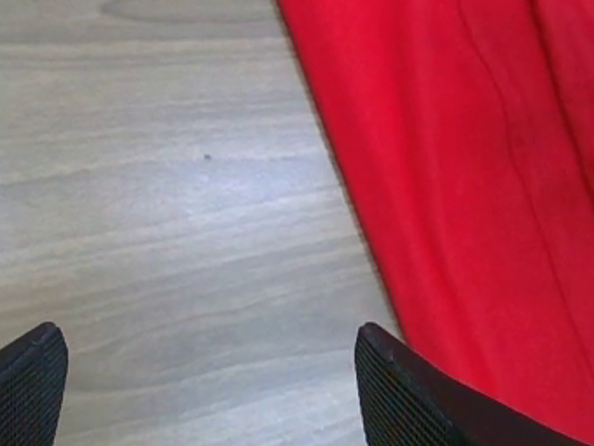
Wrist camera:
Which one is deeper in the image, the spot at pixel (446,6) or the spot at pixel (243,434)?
the spot at pixel (446,6)
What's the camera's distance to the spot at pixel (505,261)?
362 millimeters
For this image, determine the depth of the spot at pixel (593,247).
393 millimeters
